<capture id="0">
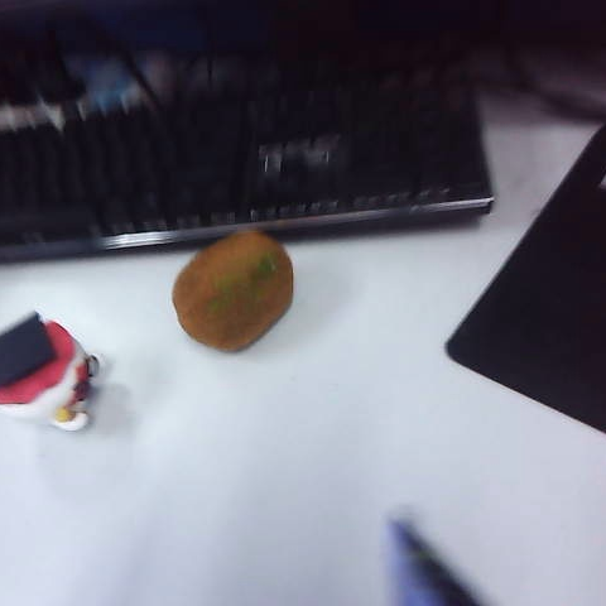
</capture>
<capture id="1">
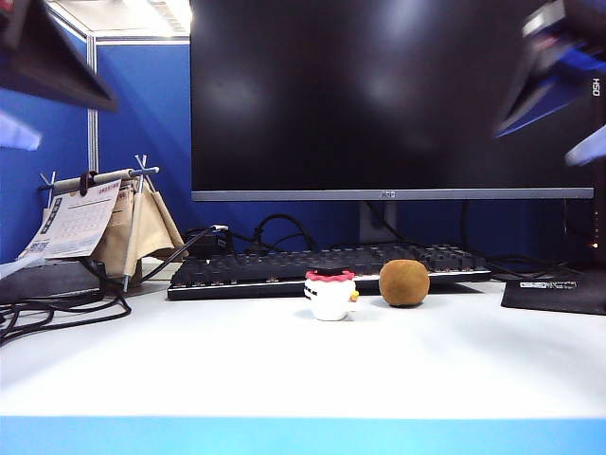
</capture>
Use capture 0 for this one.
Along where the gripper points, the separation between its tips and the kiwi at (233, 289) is 0.192 metres.
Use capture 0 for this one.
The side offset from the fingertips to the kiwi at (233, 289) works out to 0.010 metres to the right.
